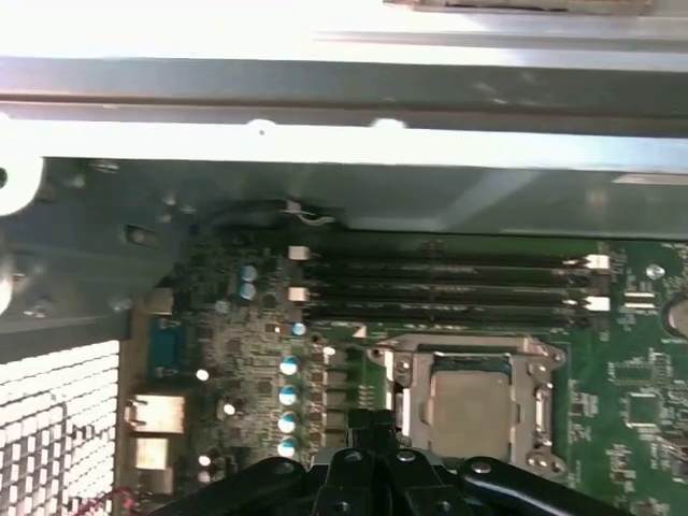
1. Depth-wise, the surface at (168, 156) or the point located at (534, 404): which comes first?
the surface at (168, 156)
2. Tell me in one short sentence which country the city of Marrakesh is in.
Marrakesh is in Morocco.
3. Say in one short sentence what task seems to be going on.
A robot seems to be working on the inside of an open computer, near its processor socket.
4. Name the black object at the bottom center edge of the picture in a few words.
A robot gripper
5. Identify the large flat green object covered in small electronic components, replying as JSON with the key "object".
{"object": "motherboard"}
